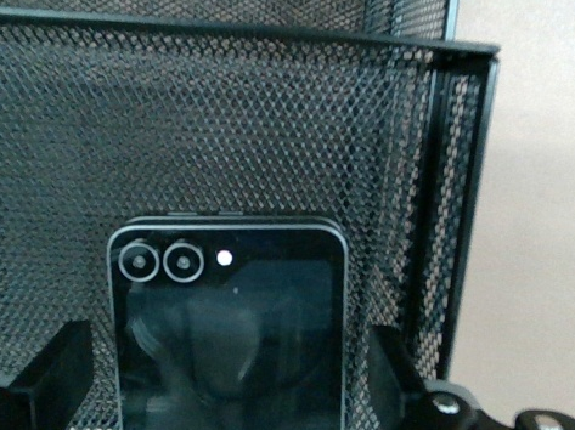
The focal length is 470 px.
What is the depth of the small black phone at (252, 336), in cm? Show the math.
Actual size ≈ 6.9 cm
Edges: (116, 336), (342, 336)
Size in pixels = 342 - 116 = 226 px
Depth = focal length * actual size / size in pixels = 470 * 6.9 / 226 = 14.3 cm
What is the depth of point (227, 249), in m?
0.14
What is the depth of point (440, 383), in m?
0.12
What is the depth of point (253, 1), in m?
0.26
